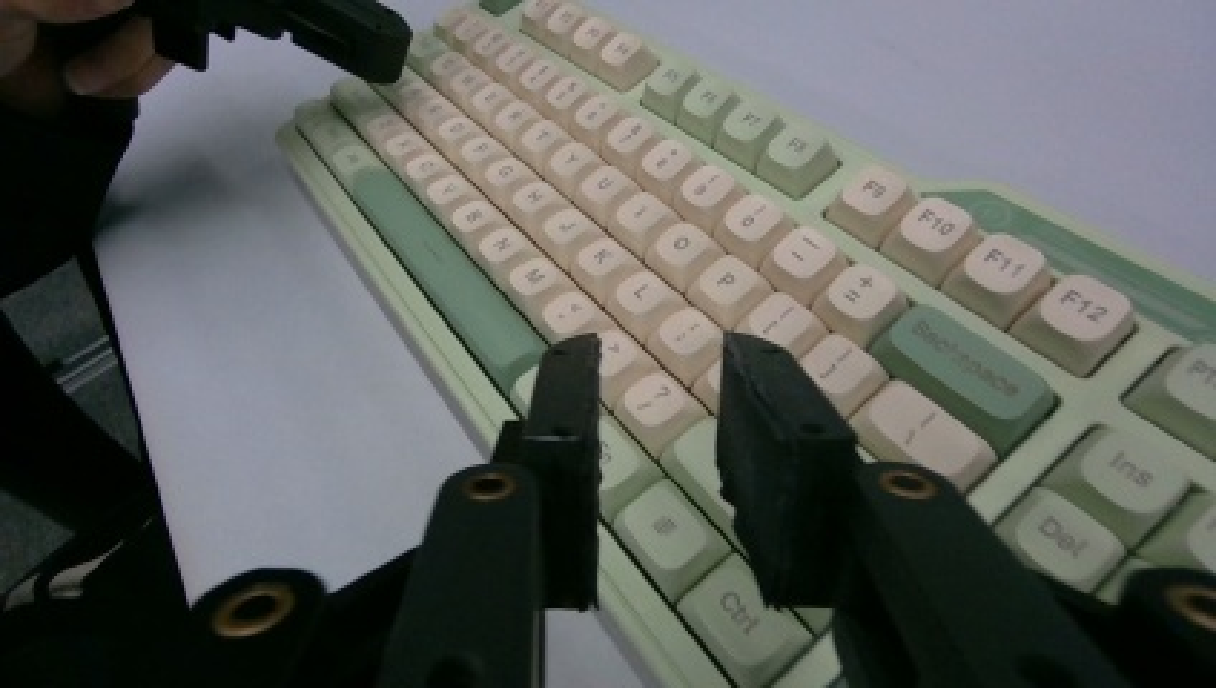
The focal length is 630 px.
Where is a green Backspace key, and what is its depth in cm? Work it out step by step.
Location: (962, 376)
Endpoints: (941, 407), (989, 342)
Size in pixels = sqrt((989 - 941)**2 + (407 - 342)**2) = 81 px
Real size ~ 1.8 cm
Distance = focal length * real size / size in pixels = 630 * 1.8 / 81 = 14.0 cm
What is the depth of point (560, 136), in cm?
22.1
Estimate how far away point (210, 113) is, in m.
0.346
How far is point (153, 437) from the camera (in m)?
0.219
